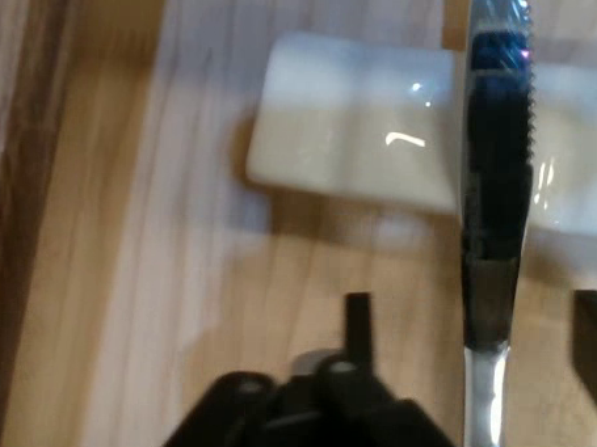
In this picture, how far from the camera is the spot at pixel (x=457, y=286)? Roughly is fine. Answer: ~0.23 metres
At what distance from the camera does the spot at pixel (x=442, y=353) appear? Roughly is fine. Answer: ~0.23 metres
Tell me the distance from the viewpoint to the spot at pixel (x=162, y=245). Roughly is fine. Answer: ~0.24 metres
